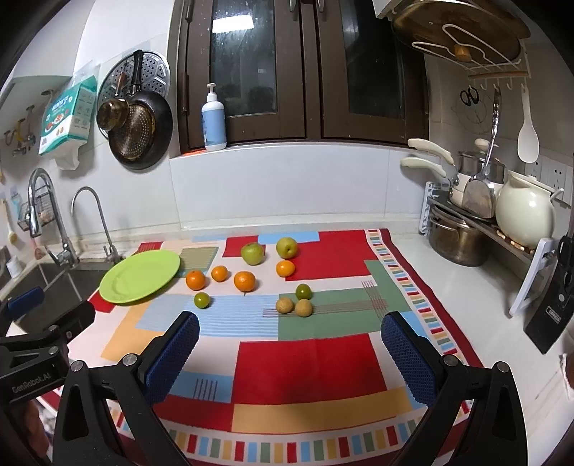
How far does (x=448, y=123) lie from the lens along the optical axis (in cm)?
46.7

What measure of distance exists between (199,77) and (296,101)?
0.959 ft

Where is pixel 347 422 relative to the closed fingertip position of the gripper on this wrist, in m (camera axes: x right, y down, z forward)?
(0.062, 0.156, 0.050)

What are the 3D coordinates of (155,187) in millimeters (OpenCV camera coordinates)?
(-384, -168, 529)

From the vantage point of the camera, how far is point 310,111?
52.2cm

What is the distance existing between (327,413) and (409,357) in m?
0.182

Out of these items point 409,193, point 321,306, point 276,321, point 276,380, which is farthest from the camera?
point 409,193

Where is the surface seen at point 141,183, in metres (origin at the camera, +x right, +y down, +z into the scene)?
(-0.431, -0.184, 0.520)

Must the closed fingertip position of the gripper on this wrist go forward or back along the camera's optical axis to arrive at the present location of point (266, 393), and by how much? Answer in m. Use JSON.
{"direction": "forward", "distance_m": 0.091}

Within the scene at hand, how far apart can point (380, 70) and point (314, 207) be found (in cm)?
48.2

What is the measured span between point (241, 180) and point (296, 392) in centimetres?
48.7

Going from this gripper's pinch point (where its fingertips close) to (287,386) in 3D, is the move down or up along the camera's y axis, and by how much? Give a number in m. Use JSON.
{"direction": "down", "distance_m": 0.132}

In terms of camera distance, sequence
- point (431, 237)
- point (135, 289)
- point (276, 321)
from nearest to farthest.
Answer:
point (276, 321) < point (135, 289) < point (431, 237)

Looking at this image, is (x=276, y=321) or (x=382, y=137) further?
(x=382, y=137)

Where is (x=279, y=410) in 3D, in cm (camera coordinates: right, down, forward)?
(-1.2, 18.5, 20.0)

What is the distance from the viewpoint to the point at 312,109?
51.8cm

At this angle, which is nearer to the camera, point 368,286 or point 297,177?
point 368,286

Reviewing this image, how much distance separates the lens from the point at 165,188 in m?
0.533

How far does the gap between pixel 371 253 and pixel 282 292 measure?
9.69 inches

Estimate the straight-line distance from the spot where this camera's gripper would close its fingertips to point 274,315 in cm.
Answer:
22.9

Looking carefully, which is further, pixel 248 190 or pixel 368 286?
pixel 248 190

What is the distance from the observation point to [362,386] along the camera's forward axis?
8.67 inches

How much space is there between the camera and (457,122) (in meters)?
0.460

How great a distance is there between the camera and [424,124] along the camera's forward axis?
1.730ft

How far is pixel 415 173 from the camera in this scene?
1.773 ft

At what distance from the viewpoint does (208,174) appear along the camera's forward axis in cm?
52.7

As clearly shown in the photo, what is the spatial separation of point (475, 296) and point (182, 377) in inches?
21.28
